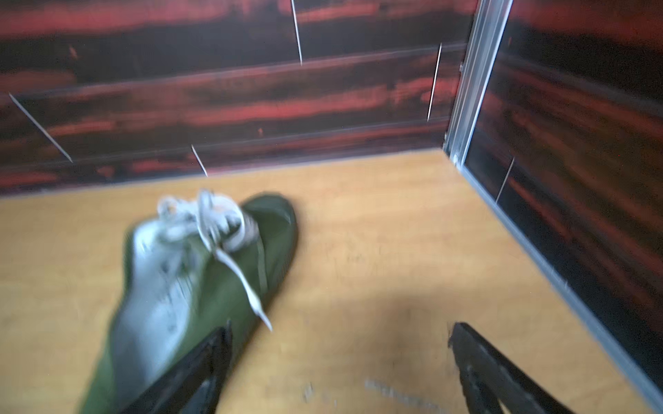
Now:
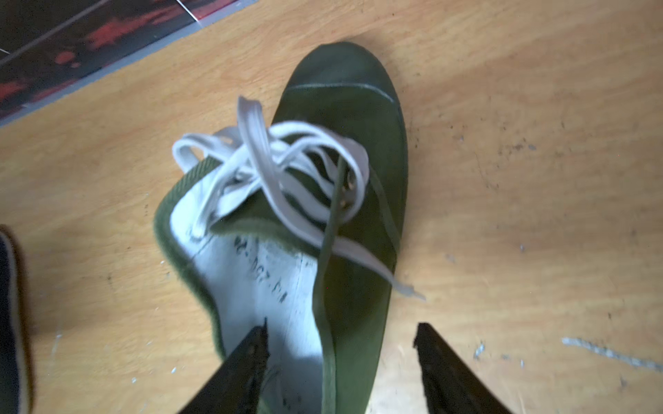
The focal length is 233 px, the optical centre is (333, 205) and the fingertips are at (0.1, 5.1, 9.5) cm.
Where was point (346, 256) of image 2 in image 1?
[225, 263]
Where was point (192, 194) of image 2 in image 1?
[156, 222]
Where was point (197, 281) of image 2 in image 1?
[129, 268]
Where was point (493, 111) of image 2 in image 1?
[348, 240]
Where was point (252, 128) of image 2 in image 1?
[205, 198]
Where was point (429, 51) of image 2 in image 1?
[323, 208]
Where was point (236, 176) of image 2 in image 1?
[188, 219]
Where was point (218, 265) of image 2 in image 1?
[146, 269]
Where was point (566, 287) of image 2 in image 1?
[371, 343]
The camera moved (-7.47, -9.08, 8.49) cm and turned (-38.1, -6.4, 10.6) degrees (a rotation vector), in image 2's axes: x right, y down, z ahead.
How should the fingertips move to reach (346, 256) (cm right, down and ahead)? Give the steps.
Match in image 1: (225, 263)
Lens distortion: small
Without the rotation = (225, 263) rotated by (38.1, 6.4, -10.6) degrees = (250, 120)
Parallax in y = 120 − 256 = -136 px
Pixels from centre = 120 − 205 = -85 px
Depth = (focal length × move down − pixels from centre × move ahead) ÷ parallax = (233 × (-9.08) − (-85) × 8.49) ÷ (-136) = (-2115.64 − (-721.65)) ÷ (-136) = -1393.99 ÷ (-136) = 10.2 cm
Right of the camera ≈ 0.6 cm
Down from the camera ≈ 2.1 cm
From the fingertips = (right, down, depth) − fingertips = (0.6, 2.1, 10.2) − (0.1, 5.1, 9.5) = (0.5, -3.0, 0.7) cm
Between the fingers? no
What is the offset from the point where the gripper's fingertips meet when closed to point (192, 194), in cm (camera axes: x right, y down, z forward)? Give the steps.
Match in image 1: (156, 222)
Lens distortion: small
Without the rotation = (156, 222) rotated by (38.1, 6.4, -10.6) degrees = (165, 91)
Parallax in y = 91 − 194 = -103 px
Pixels from centre = 91 − 205 = -114 px
Depth = (focal length × move down − pixels from centre × move ahead) ÷ parallax = (233 × (-9.08) − (-114) × 8.49) ÷ (-103) = (-2115.64 − (-967.86)) ÷ (-103) = -1147.78 ÷ (-103) = 11.1 cm
Right of the camera = (x − centre x) × depth ÷ focal length = (192 − 333) × 11.1 ÷ 233 = -6.7 cm
Down from the camera = (y − centre y) × depth ÷ focal length = (194 − 205) × 11.1 ÷ 233 = -0.5 cm
From the fingertips = (right, down, depth) − fingertips = (-6.7, -0.5, 11.1) − (0.1, 5.1, 9.5) = (-6.8, -5.6, 1.6) cm
Between the fingers? no
